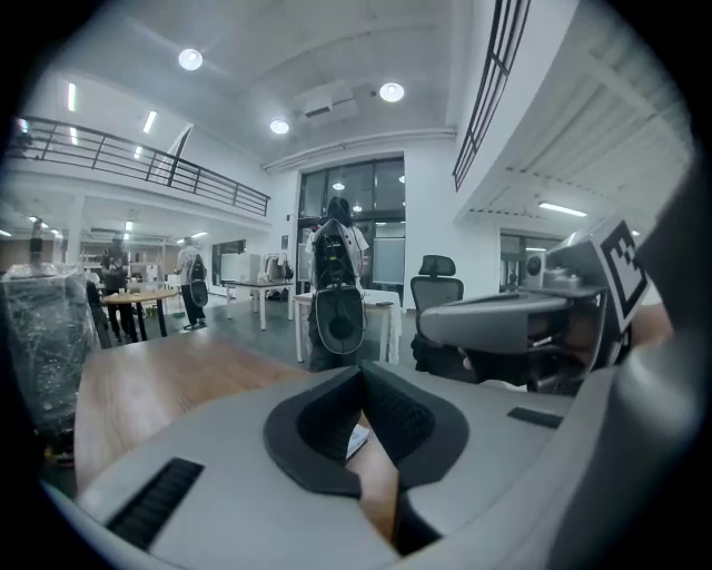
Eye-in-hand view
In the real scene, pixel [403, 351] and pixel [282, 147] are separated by 6.3 m, point to point.
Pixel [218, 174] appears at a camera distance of 3.2 m.
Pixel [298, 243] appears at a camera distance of 5.1 m.
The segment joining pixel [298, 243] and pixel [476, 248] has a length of 5.1 m.
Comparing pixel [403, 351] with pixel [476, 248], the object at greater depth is pixel [476, 248].
